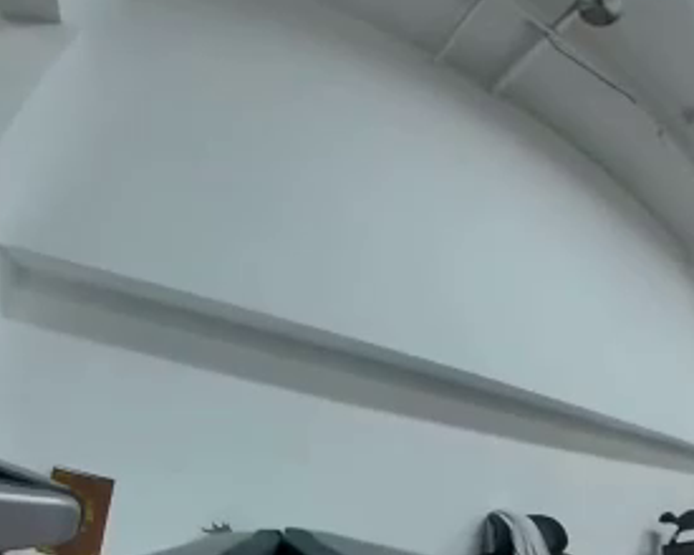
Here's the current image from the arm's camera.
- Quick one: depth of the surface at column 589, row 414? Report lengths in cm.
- 147.1 cm
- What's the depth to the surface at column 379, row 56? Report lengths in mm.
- 1726 mm
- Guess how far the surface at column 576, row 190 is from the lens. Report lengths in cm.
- 204.0 cm
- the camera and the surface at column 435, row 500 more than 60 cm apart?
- Yes
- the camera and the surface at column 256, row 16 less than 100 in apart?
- Yes
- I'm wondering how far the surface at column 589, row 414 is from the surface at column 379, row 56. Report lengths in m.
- 1.825 m
